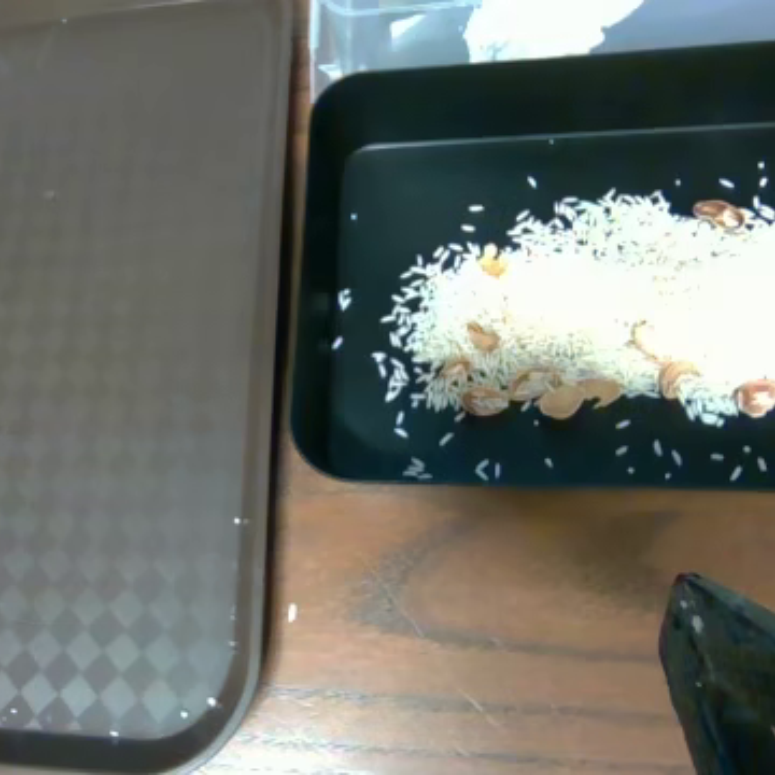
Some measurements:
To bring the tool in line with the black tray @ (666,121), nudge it right.
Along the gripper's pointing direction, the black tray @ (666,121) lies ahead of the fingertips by 11 inches.
